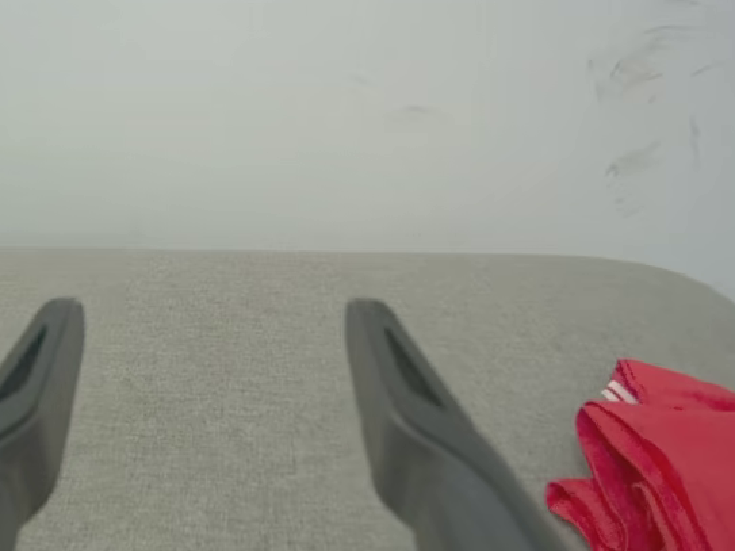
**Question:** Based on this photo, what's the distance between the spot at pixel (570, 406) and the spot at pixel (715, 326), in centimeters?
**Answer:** It comes to 16.4 cm.

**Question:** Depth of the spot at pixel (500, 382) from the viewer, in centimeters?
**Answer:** The spot at pixel (500, 382) sits about 38.3 cm away.

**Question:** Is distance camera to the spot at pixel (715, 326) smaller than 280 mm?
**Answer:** No

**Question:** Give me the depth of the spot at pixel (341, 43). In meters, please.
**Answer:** Around 0.605 m.

